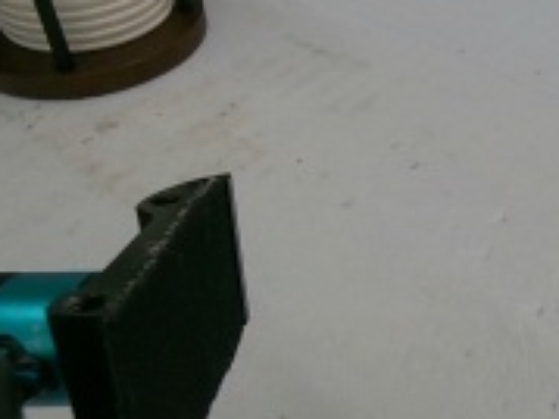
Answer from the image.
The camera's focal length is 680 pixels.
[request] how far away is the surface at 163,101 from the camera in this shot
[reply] 30.8 cm
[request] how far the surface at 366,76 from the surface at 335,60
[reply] 2.0 cm
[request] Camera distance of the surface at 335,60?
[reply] 32.0 cm
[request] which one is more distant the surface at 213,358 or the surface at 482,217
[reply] the surface at 482,217
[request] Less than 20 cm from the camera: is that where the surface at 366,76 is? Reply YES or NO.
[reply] NO
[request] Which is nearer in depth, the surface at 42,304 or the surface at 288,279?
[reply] the surface at 42,304
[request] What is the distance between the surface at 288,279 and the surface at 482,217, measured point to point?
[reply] 7.1 cm
